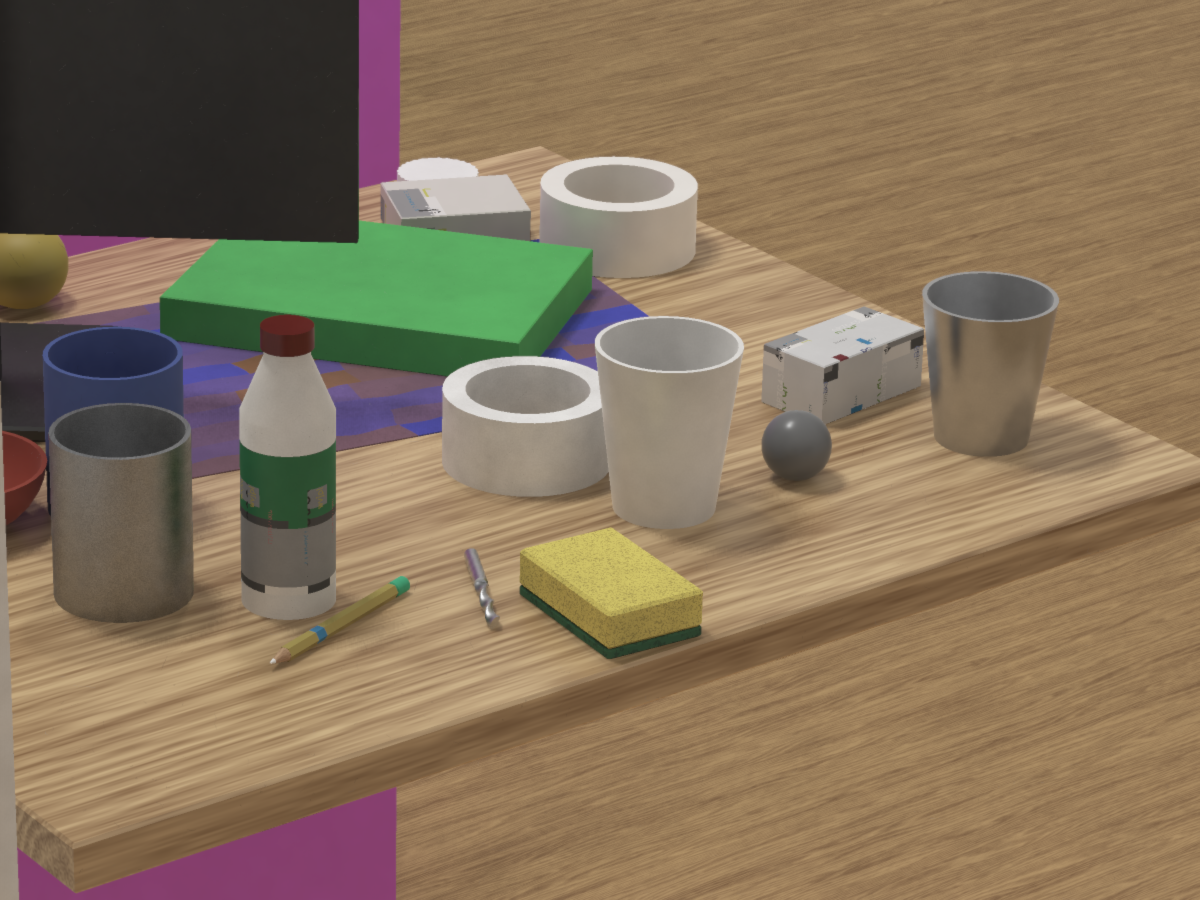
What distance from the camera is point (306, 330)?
91.78 inches

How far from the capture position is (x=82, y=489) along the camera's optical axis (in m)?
2.34

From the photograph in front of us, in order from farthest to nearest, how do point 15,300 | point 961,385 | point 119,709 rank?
1. point 15,300
2. point 961,385
3. point 119,709

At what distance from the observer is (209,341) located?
2.74 meters

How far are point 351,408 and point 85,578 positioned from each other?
33.2 cm

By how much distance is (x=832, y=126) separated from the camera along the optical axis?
17.955 feet

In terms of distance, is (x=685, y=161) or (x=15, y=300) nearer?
(x=15, y=300)

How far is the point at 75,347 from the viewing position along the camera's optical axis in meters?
2.50

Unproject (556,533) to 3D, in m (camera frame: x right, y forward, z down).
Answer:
(-0.026, 2.495, 0.049)

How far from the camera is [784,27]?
5.84 meters

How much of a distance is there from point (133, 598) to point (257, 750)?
170mm

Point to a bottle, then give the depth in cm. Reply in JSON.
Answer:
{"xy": [287, 478], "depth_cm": 234.6}

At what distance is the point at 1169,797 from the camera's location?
3.83 m

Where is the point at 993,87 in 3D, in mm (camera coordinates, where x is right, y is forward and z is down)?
(522, 5630, -481)

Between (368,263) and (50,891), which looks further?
(50,891)

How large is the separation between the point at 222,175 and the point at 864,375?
420 mm

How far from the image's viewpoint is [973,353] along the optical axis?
2.58 meters

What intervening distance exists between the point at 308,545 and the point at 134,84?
373 mm
